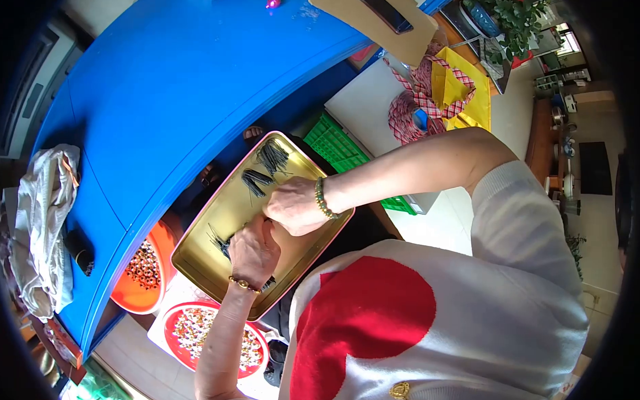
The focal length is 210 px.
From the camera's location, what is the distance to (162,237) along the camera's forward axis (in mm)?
482

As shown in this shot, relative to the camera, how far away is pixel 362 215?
529 mm

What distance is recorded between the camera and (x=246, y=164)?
35.2 cm

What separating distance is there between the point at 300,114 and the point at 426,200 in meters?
0.604

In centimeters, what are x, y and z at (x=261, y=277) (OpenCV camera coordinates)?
(-7.5, 10.0, 25.0)

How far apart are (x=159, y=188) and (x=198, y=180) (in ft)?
1.663

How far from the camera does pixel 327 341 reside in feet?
0.565

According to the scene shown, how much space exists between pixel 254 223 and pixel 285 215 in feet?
0.172

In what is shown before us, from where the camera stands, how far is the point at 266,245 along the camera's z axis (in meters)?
0.271

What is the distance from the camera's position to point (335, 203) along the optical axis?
0.239 meters

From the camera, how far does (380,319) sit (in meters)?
0.163

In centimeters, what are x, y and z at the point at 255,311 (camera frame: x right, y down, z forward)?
(-12.2, 21.5, 34.9)

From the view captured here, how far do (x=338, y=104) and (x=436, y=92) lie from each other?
0.388 metres

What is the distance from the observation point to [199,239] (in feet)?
1.106

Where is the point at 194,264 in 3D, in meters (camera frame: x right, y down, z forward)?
(-0.242, 0.125, 0.337)

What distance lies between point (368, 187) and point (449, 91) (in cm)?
57.5

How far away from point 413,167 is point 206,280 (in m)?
0.398

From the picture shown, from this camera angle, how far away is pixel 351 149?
2.138ft
